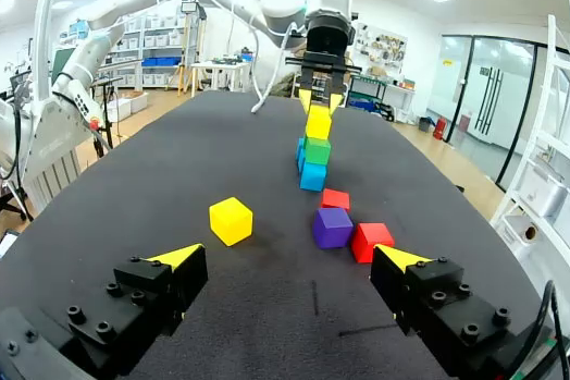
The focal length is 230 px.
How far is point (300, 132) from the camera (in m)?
0.52
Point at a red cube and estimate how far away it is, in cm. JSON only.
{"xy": [371, 234], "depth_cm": 20.7}
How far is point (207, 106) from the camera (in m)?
0.60
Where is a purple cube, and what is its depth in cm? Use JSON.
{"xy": [332, 229], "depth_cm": 21.0}
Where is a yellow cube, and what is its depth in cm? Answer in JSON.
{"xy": [231, 218], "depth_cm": 19.6}
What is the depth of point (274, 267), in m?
0.19
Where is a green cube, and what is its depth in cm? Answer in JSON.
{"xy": [318, 148], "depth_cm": 30.8}
